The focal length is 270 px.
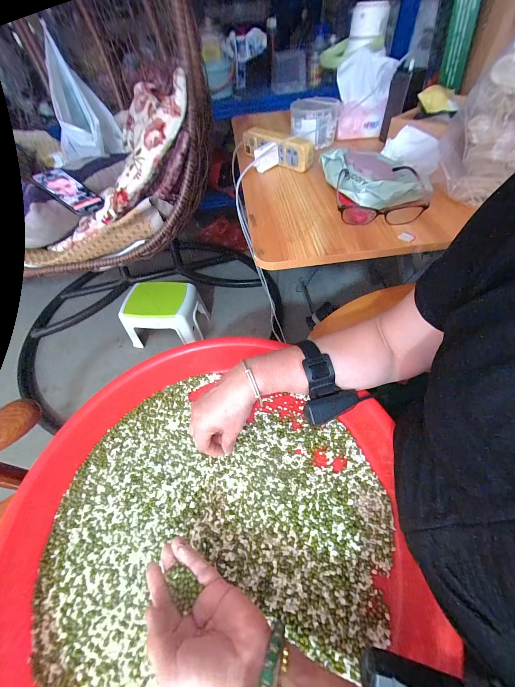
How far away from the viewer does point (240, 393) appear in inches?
13.11

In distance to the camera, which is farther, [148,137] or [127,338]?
[127,338]

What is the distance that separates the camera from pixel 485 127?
1.339 ft

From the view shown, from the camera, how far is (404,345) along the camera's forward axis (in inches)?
12.80

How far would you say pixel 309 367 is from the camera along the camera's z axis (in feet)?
1.133

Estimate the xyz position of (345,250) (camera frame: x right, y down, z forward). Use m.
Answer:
(0.138, -0.145, 0.421)

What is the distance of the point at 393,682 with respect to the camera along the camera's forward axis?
17.6 centimetres

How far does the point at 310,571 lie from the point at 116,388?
0.386m

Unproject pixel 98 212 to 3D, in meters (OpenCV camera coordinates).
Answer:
(-0.371, -0.305, 0.629)

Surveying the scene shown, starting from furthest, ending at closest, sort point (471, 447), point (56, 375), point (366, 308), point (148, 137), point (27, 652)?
point (56, 375)
point (148, 137)
point (366, 308)
point (27, 652)
point (471, 447)

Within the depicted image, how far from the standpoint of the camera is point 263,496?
0.359 meters

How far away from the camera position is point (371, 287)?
1308 millimetres

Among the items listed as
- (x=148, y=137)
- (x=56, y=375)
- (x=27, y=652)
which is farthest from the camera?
(x=56, y=375)

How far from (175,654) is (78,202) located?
0.795 meters

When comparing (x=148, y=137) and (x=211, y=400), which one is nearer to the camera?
(x=211, y=400)

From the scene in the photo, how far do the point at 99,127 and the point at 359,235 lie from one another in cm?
115.6

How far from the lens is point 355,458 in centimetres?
38.4

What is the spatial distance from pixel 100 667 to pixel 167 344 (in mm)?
1010

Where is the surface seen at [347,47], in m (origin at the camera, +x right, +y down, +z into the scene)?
(0.218, -0.716, 0.652)

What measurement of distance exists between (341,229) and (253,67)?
6.431ft

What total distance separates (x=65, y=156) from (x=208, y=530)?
139.1 centimetres

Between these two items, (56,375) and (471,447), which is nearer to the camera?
(471,447)

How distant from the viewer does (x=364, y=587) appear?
0.982 ft
